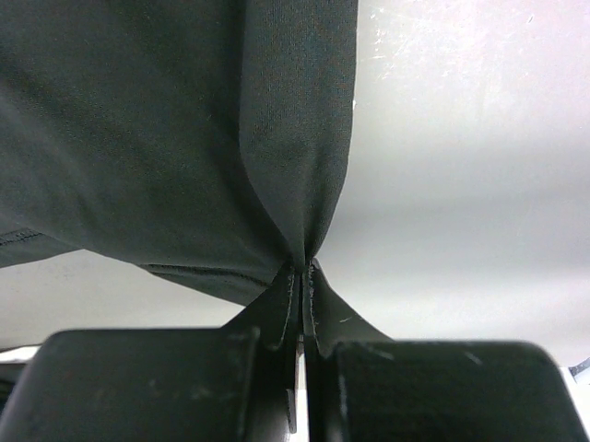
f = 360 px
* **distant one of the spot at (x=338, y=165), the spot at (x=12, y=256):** The spot at (x=12, y=256)
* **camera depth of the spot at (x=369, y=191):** 5.9 inches
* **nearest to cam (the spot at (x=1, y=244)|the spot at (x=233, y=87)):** The spot at (x=233, y=87)
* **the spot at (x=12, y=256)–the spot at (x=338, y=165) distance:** 6.0 inches
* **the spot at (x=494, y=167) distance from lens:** 5.6 inches
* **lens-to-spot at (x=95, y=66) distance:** 3.9 inches
